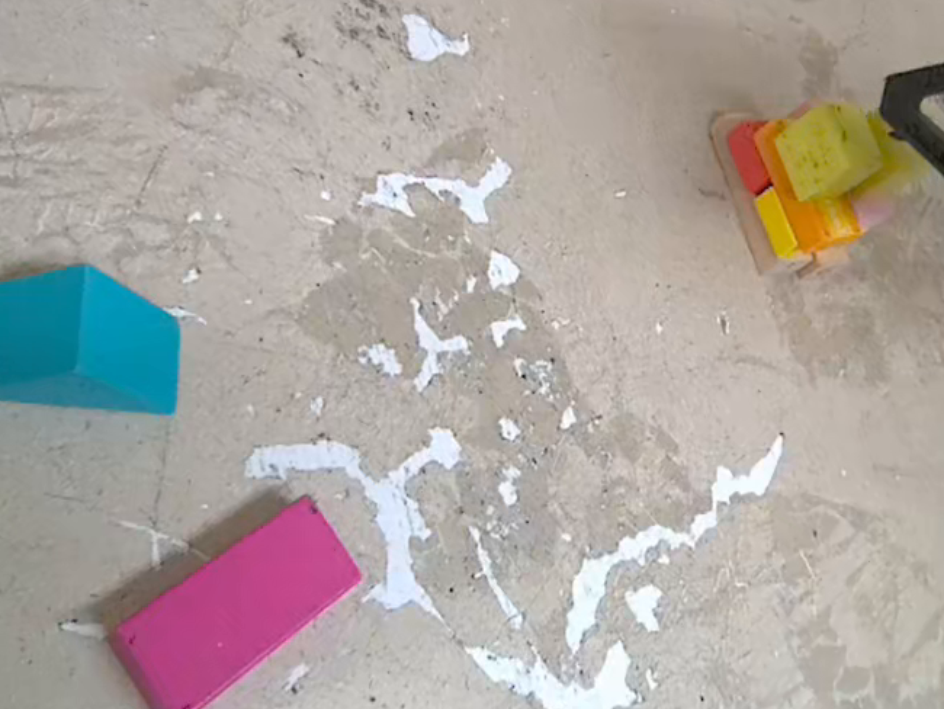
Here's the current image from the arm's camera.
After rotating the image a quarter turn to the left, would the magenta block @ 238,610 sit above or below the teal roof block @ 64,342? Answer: Above
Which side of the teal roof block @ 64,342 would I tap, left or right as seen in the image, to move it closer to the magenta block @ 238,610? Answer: Left
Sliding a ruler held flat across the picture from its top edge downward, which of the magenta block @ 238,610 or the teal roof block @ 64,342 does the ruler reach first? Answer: The teal roof block
